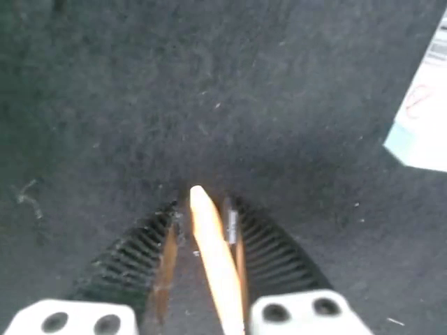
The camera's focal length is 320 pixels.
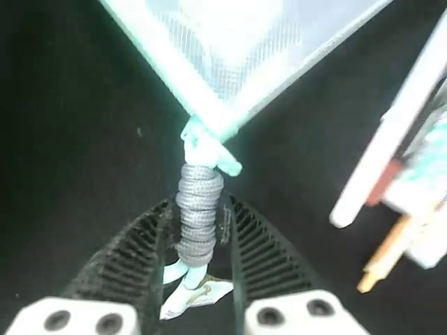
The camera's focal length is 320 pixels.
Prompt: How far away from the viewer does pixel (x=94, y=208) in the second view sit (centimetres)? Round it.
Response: Around 18 cm

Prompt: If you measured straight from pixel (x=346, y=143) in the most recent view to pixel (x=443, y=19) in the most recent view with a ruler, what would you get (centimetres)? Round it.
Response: Around 9 cm

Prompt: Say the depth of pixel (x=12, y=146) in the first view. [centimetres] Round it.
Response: Around 12 cm

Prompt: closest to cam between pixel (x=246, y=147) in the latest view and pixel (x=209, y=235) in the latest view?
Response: Pixel (x=209, y=235) in the latest view

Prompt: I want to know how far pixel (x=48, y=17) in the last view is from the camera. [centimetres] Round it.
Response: Around 16 cm

